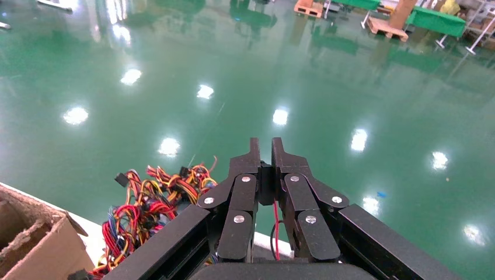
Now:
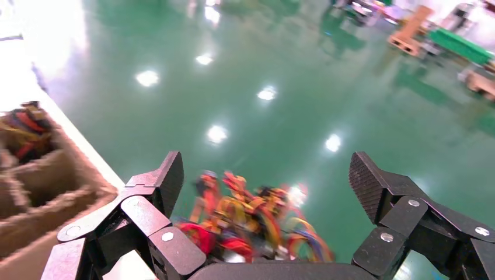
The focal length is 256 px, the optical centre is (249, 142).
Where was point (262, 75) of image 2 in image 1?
[192, 75]
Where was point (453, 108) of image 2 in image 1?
[367, 53]
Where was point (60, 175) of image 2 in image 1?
[11, 222]
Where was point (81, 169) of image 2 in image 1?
[29, 209]
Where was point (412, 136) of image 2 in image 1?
[339, 88]
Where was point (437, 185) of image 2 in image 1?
[369, 123]
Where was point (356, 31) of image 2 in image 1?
[263, 8]
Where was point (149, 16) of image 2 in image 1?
[55, 51]
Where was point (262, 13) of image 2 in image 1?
[172, 16]
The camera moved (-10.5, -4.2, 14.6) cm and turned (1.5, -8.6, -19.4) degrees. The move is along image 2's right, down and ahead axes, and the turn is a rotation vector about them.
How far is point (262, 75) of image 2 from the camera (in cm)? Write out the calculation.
Same point in image 1: (192, 75)
Lens distortion: small
Corrected for the turn = (192, 75) rotated by (-1.5, 8.6, 19.4) degrees = (254, 75)
Shift in x = 254 - 262 = -8 px, too small to triangulate
Depth by eye: about 280.0 cm
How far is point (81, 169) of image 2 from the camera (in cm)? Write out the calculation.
Same point in image 1: (29, 209)
Lens distortion: small
Corrected for the turn = (29, 209) rotated by (-1.5, 8.6, 19.4) degrees = (78, 145)
Shift in y = 145 - 169 = -24 px
Pixels from centre = 145 - 142 = 3 px
Depth = (focal length * move down - pixels from centre * move ahead) / shift = (256 * (-4.2) - 3 * 14.6) / (-24) = (-1075.2 - 43.8) / (-24) = -1119 / (-24) = 46.6 cm
